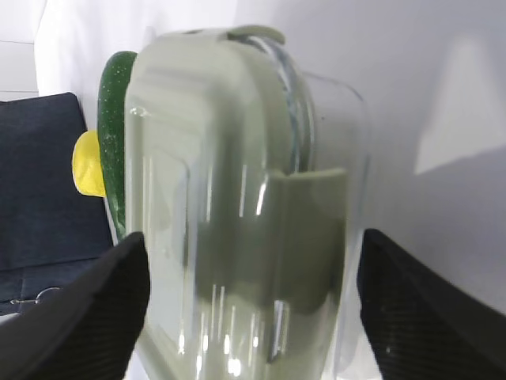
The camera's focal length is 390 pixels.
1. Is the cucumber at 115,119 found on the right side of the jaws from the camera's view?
nope
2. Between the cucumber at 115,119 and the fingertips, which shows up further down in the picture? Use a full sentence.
In the picture, the fingertips appear further down.
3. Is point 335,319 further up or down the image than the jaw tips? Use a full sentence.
In the image, point 335,319 appears further down.
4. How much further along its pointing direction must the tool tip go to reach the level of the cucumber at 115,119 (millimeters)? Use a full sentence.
Along where the gripper points, the separation between its tips and the cucumber at 115,119 is 152 mm.
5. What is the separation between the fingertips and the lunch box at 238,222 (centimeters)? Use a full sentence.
The distance from the fingertips to the lunch box at 238,222 is 2.8 cm.
